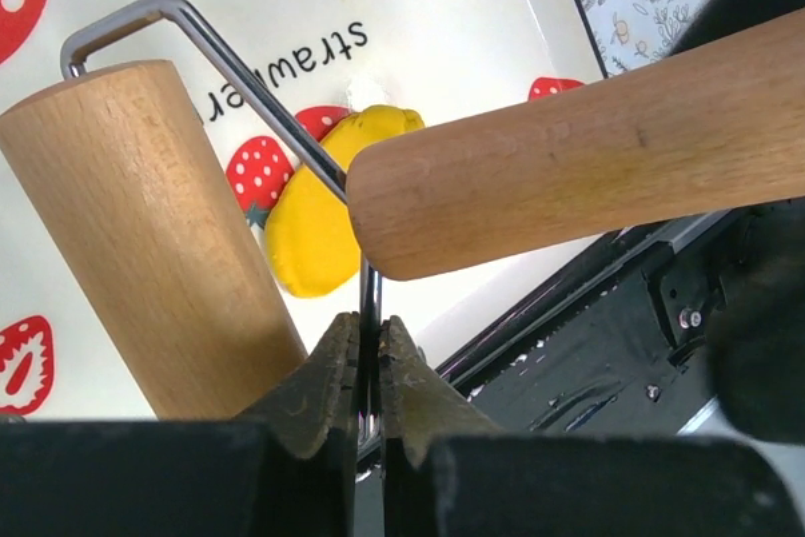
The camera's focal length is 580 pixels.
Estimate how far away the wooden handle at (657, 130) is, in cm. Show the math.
True size: about 2.5 cm
Edges: (638, 68), (685, 215)
Size in pixels = sqrt((685 - 638)^2 + (215 - 68)^2) = 154 px
Distance from the camera = focal length * true size / size in pixels = 580 * 2.5 / 154 = 9.4 cm
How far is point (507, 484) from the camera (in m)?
0.032
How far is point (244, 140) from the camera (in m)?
0.250
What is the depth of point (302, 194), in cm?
25.7
